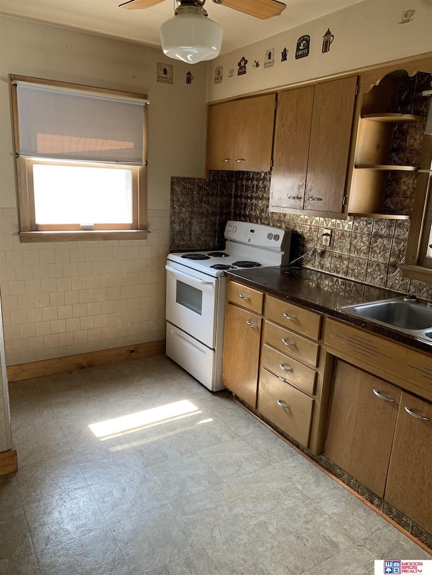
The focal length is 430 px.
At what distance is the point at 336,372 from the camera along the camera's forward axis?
2.28 meters

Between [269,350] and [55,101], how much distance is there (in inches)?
89.4

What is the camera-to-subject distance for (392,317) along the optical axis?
243cm

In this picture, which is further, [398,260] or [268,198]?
[268,198]

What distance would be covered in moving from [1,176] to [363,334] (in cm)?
258

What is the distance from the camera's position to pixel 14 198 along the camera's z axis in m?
3.05

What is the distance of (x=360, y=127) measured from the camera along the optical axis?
2.42 meters

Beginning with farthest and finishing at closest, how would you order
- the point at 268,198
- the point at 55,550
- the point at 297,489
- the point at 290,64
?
1. the point at 268,198
2. the point at 290,64
3. the point at 297,489
4. the point at 55,550

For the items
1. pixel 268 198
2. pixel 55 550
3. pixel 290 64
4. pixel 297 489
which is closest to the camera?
pixel 55 550

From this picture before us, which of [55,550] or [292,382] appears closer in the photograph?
[55,550]

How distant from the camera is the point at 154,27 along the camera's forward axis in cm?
295

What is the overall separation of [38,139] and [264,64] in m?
1.67

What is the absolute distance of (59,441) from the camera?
8.51 ft

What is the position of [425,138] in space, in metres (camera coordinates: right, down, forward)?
(1.13, -0.80, 2.32)

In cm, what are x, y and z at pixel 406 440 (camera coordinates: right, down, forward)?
(85, 68, 192)

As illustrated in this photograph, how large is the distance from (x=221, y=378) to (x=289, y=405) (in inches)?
30.2

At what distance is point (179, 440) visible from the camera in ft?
8.71

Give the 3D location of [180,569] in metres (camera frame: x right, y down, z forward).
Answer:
(-0.15, 1.16, 1.77)

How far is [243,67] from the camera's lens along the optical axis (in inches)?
128

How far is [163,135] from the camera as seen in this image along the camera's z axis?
3549 mm

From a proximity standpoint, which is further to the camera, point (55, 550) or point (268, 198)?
point (268, 198)

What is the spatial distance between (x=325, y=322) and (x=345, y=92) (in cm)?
132

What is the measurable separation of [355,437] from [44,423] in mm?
1904
